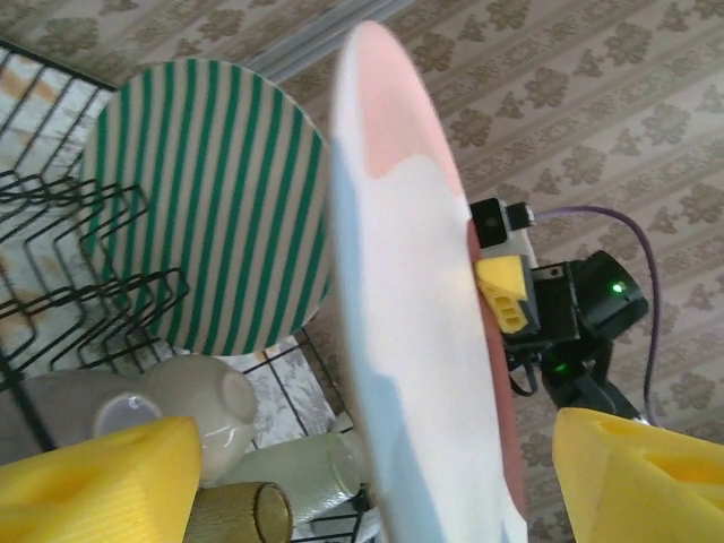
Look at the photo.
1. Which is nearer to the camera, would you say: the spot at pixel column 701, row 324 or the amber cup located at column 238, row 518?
The amber cup located at column 238, row 518 is nearer.
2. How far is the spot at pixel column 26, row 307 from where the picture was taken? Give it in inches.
Its depth is about 12.6 inches.
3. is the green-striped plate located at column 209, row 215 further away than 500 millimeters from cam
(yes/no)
No.
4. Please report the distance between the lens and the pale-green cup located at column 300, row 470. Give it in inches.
The depth is 14.6 inches.
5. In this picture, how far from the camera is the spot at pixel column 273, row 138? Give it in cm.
Looks like 34.5 centimeters.
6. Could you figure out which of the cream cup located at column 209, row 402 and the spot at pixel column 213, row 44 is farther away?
the spot at pixel column 213, row 44
